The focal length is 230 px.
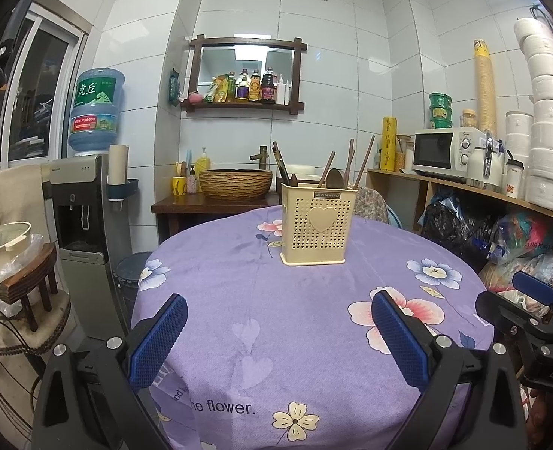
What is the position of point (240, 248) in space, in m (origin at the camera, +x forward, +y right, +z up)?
(0.512, -0.080, -0.053)

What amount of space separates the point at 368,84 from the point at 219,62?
1056mm

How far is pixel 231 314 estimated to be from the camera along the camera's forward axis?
0.293 m

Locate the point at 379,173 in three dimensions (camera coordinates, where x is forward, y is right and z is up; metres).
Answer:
(1.517, 0.742, 0.372)

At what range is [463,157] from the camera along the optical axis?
2.444 feet

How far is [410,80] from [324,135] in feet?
2.519

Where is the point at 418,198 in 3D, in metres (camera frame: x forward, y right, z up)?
(1.207, 0.865, 0.164)

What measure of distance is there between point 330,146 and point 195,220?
985 mm

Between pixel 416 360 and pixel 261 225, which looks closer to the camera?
pixel 416 360

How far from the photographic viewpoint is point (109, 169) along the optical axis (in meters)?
0.747

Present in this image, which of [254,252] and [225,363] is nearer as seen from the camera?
[225,363]

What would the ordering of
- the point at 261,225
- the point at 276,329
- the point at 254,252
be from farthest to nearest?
the point at 261,225, the point at 254,252, the point at 276,329

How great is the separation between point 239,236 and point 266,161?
3.102 feet

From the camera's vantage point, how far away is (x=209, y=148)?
4.482ft

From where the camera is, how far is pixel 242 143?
138.5 centimetres

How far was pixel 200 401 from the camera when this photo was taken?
0.537 feet

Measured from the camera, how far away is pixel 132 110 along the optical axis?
874 millimetres

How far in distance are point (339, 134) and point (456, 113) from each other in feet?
2.837

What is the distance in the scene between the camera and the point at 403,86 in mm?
1230

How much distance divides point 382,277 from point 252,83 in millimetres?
1304

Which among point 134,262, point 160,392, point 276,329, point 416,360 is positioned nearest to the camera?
point 416,360

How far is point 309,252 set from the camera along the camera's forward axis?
0.450m

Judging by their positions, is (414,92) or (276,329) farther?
(414,92)
